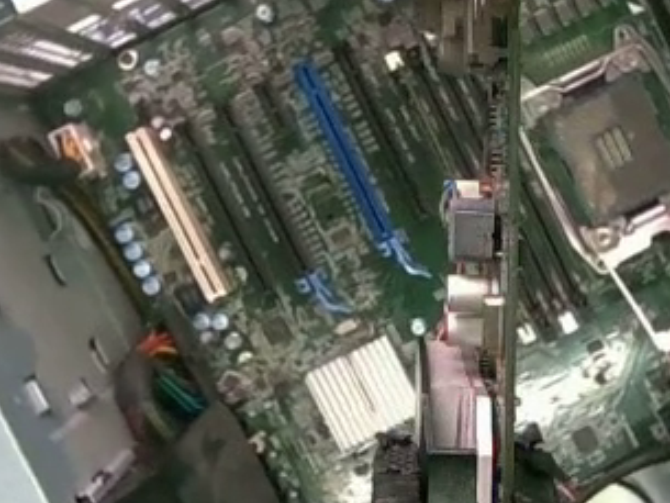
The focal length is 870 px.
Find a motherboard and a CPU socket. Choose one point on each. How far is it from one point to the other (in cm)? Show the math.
Motherboard: pixel (273, 150), depth ≈ 40.8 cm
CPU socket: pixel (613, 146), depth ≈ 41.0 cm
Difference across the image ≈ 16.1 cm
Depth difference = 41.0 - 40.8 = 0.2 cm
Total distance = √(difference across the image² + depth difference²) = √(16.1² + 0.2²) = 16.1 cm
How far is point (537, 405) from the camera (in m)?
0.417
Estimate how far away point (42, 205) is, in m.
0.364
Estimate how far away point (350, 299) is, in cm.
41.1
